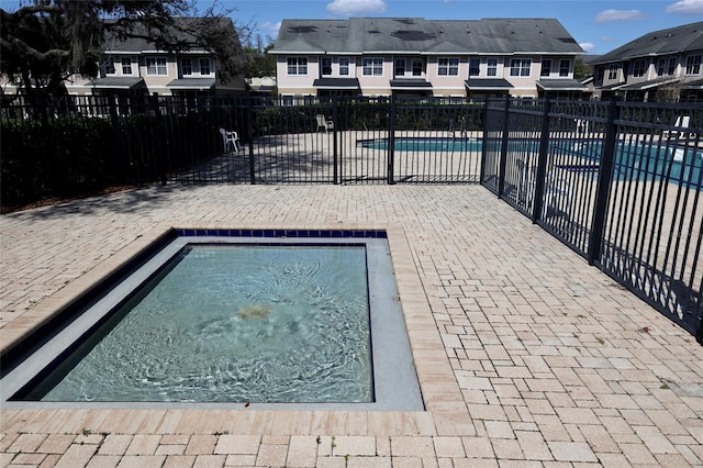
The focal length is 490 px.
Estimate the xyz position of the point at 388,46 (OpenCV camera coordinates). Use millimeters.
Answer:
(2992, -15230, 39844)

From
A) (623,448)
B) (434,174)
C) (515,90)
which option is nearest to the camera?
(623,448)

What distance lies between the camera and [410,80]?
1576 inches

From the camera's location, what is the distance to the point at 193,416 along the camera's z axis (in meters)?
3.01

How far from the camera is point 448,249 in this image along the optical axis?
20.8 ft

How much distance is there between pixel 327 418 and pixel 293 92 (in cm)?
4019

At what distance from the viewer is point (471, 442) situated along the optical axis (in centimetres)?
278

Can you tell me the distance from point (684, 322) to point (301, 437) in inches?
134

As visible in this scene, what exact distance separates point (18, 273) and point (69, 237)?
148 cm

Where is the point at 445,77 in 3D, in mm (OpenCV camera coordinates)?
(7739, -12898, 40375)

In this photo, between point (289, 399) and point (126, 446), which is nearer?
point (126, 446)

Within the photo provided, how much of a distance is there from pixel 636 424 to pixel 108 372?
12.5ft

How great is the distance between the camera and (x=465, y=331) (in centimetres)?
412

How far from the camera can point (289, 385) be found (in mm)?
3793

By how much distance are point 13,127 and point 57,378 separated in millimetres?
6425

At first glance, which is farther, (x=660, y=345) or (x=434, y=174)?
(x=434, y=174)

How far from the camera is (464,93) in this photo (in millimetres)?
41062

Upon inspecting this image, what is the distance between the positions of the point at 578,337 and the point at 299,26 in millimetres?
43901

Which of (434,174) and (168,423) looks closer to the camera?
(168,423)

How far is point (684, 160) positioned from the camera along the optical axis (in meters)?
3.86

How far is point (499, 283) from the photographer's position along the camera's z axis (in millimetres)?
5188

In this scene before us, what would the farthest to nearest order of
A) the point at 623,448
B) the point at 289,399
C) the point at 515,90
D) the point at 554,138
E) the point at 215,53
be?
the point at 515,90, the point at 215,53, the point at 554,138, the point at 289,399, the point at 623,448

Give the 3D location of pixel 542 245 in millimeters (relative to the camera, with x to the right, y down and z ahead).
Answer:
(2553, 154, 6562)
